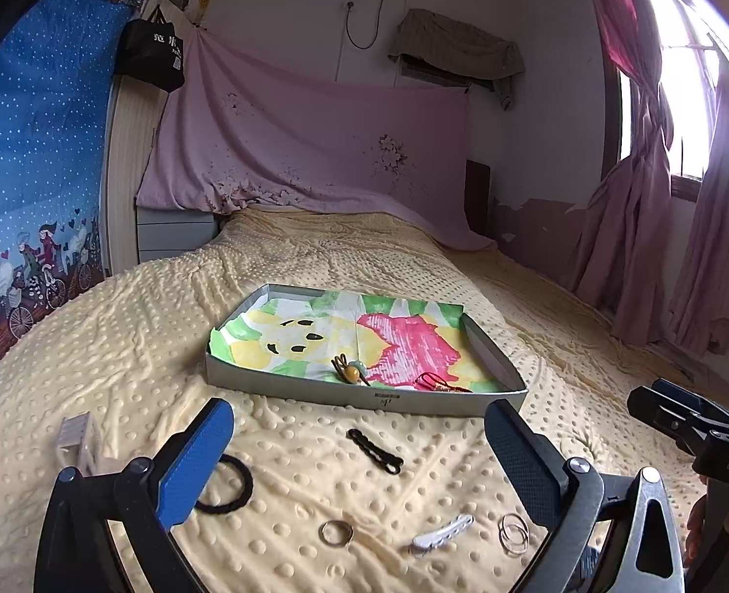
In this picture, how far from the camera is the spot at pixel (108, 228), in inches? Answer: Its depth is about 35.9 inches.
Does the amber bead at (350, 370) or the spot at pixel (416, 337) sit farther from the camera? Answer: Looks like the spot at pixel (416, 337).
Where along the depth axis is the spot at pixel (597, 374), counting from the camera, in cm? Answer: 51.4 centimetres or so.
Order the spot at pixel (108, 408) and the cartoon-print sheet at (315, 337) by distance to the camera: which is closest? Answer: The spot at pixel (108, 408) sits closer.
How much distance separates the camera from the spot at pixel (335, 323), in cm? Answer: 45.7 centimetres or so.
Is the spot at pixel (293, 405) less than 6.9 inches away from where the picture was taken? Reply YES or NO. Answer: NO
